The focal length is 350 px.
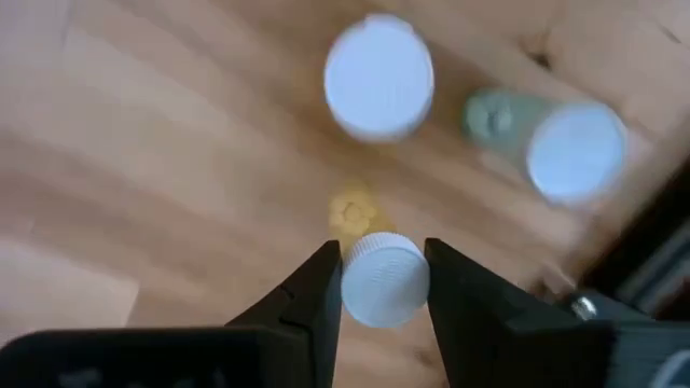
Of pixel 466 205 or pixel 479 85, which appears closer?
pixel 479 85

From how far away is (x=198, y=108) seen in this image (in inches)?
5.75

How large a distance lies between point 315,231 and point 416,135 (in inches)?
2.62

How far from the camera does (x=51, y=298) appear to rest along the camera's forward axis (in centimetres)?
17.6

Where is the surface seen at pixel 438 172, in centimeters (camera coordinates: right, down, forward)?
(4.0, -1.0, 16.5)

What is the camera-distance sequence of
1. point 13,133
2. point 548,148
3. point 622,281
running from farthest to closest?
1. point 622,281
2. point 13,133
3. point 548,148

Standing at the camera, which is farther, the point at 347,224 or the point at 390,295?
the point at 347,224

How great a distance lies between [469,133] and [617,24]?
73 millimetres

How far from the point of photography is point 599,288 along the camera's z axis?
0.592 feet

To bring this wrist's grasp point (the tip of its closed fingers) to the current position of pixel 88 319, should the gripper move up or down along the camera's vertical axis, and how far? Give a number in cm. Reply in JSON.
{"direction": "down", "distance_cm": 4.8}

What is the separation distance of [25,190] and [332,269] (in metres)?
0.160

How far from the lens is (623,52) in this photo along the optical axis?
148 millimetres

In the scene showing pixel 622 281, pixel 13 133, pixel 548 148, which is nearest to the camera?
pixel 548 148

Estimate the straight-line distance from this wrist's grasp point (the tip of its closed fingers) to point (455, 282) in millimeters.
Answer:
35

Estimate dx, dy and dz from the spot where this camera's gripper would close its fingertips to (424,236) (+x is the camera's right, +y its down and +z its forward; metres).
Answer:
(0.026, 0.003, 0.068)

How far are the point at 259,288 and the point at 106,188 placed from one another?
0.280ft

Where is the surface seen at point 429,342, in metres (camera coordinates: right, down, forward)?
(0.046, 0.088, 0.206)

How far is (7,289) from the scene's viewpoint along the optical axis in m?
0.172

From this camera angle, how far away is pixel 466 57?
0.478 ft

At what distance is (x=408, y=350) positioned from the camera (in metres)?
0.207

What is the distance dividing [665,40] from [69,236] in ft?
0.920

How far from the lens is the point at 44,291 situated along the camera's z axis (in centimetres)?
17.4

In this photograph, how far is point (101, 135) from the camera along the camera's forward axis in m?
0.147

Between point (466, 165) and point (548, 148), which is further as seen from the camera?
point (466, 165)

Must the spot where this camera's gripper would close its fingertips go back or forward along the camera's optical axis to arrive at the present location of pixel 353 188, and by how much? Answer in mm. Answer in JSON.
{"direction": "forward", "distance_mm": 55}

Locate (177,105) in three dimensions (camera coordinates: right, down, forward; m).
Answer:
(-0.073, -0.037, 0.145)

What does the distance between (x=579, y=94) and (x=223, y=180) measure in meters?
0.164
